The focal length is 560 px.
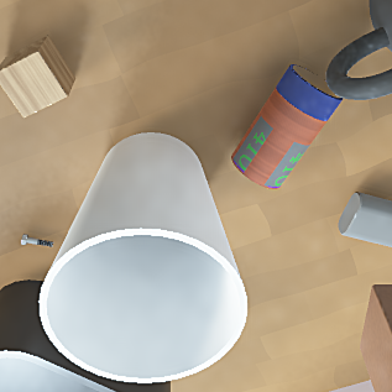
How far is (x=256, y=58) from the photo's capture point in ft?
0.979

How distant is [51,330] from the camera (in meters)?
0.245

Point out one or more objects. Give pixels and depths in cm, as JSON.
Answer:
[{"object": "block", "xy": [35, 77], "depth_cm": 27.2}, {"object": "cup", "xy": [145, 280], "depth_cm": 31.0}, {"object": "bolt", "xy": [35, 241], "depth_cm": 35.2}, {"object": "plug", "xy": [381, 221], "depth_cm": 34.0}, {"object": "battery", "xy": [285, 127], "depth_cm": 28.7}]

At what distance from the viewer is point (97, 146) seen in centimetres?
32.3

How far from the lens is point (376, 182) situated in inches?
13.55

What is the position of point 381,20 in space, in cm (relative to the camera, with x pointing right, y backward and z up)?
(9.2, -27.1, 8.7)

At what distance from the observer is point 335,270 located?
38.1 centimetres

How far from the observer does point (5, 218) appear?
13.69 inches

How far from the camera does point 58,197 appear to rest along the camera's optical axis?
34.1cm

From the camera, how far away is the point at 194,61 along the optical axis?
0.977ft

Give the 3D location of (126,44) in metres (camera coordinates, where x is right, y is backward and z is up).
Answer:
(-0.037, -0.291, 0.081)
